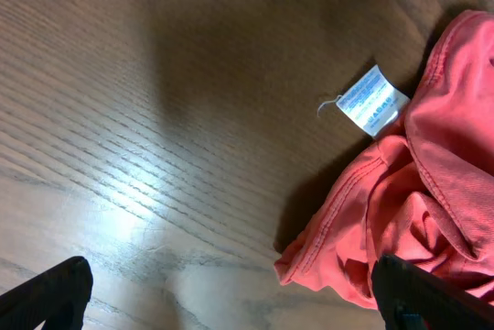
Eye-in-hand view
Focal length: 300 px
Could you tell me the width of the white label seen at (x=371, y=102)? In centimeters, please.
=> 3
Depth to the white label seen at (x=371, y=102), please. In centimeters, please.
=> 19
